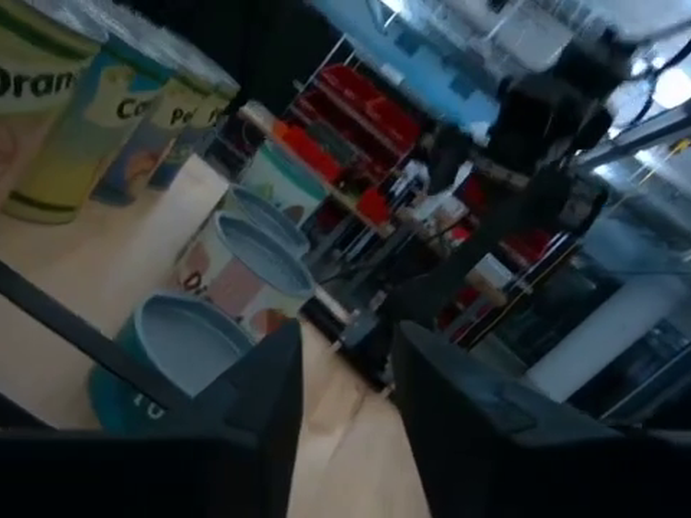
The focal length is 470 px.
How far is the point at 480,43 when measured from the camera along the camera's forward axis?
394.4cm

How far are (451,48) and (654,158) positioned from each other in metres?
1.823

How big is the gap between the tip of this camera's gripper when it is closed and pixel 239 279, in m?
0.107

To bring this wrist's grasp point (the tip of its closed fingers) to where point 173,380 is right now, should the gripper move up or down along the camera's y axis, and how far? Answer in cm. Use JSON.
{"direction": "down", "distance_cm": 1.9}

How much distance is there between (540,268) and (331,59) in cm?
258.0

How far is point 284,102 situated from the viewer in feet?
13.082

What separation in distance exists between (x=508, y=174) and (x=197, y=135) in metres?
0.283

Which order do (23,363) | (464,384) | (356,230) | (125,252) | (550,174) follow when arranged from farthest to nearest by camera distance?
(356,230) → (550,174) → (125,252) → (23,363) → (464,384)

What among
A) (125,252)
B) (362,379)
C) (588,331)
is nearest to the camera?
(125,252)

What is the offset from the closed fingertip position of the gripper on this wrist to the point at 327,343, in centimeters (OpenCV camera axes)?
(-3.3, 12.0, 66.3)

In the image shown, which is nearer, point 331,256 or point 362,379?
point 362,379

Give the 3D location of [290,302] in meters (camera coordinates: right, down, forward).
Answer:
(-0.026, 0.020, 0.216)

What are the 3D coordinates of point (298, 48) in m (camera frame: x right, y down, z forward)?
(-0.424, -1.880, 4.142)

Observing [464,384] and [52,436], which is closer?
[52,436]

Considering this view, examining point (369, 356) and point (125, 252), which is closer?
point (125, 252)

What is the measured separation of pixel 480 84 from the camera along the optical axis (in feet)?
13.568

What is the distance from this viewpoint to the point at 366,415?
66.6 centimetres

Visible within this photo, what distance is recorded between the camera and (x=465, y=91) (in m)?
4.202

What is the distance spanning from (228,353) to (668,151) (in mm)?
4219

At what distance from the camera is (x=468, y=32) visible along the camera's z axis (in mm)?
3986

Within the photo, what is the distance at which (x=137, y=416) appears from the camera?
0.150m

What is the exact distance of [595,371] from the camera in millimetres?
4291

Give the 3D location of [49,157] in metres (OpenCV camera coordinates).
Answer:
(-0.130, -0.045, 0.194)

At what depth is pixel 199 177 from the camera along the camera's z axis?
0.454m

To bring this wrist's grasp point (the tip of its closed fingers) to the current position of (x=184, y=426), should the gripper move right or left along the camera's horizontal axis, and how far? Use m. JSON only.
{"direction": "left", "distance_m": 0.022}

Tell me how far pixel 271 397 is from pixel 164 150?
254 millimetres

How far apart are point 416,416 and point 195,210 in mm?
327
